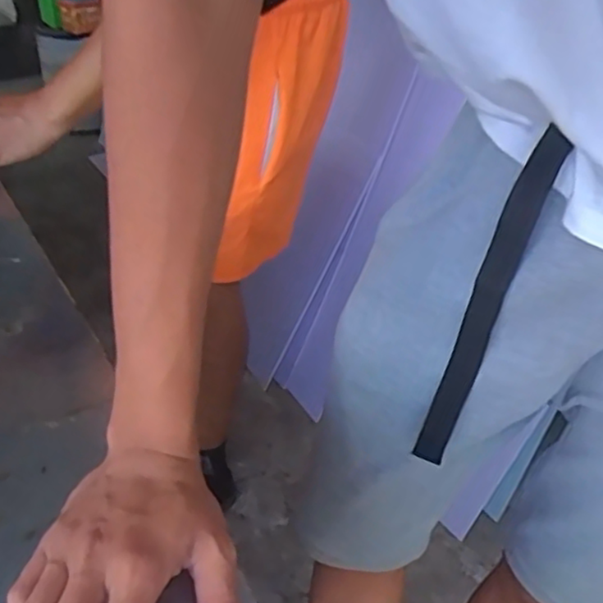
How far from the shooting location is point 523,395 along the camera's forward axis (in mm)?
550

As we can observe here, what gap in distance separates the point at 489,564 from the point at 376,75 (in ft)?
3.188

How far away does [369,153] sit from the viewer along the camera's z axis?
1395 millimetres

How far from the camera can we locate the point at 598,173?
42.8 centimetres

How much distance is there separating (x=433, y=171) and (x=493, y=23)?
0.295 metres

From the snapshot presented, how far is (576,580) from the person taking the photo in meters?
0.600

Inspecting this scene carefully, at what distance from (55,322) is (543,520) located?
47.0 cm

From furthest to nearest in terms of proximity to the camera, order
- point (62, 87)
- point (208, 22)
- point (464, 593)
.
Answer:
point (464, 593) → point (62, 87) → point (208, 22)

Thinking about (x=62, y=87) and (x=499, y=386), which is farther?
(x=62, y=87)

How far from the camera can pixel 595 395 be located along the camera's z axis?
1.822 feet

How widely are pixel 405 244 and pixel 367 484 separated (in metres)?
0.226

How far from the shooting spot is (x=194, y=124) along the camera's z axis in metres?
0.287

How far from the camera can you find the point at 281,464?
146.6cm

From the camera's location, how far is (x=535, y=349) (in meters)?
0.515

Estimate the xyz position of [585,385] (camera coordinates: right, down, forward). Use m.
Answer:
(0.228, 0.070, 0.569)

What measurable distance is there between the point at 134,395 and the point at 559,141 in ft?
1.024

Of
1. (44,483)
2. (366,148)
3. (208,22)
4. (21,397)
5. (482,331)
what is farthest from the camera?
(366,148)

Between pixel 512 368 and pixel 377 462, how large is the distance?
0.493 ft

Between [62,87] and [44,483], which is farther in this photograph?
[62,87]

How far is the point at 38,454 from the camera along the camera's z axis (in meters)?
0.382

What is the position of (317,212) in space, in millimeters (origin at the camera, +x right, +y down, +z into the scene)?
(29, -190, 1438)

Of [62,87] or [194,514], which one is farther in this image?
[62,87]

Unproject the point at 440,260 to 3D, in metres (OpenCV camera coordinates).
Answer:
(0.103, -0.030, 0.518)
